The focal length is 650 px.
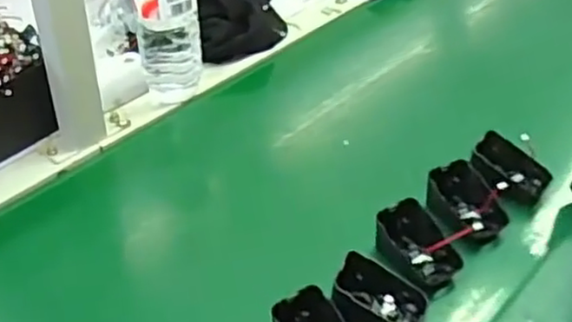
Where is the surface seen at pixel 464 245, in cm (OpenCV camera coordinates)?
(14.7, 7.0, 58.3)

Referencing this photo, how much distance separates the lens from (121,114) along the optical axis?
2.362 feet

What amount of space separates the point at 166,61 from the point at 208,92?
0.266ft

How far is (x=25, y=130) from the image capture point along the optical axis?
25.40 inches

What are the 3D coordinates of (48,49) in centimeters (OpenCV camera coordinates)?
(-23.1, -10.8, 60.9)

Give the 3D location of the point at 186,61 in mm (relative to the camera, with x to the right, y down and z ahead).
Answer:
(-114, -114, 736)

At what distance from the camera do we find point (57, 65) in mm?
613

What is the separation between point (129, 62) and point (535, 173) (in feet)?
1.58

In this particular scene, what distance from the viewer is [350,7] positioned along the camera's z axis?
0.96 metres

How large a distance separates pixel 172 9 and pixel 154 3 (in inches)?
0.90

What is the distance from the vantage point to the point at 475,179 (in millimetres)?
597

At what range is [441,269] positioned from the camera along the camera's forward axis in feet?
1.80

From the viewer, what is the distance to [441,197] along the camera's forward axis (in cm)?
58.8

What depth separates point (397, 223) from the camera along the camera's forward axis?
0.55 meters

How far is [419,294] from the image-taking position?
515mm

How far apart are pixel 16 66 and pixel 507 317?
1.620 feet
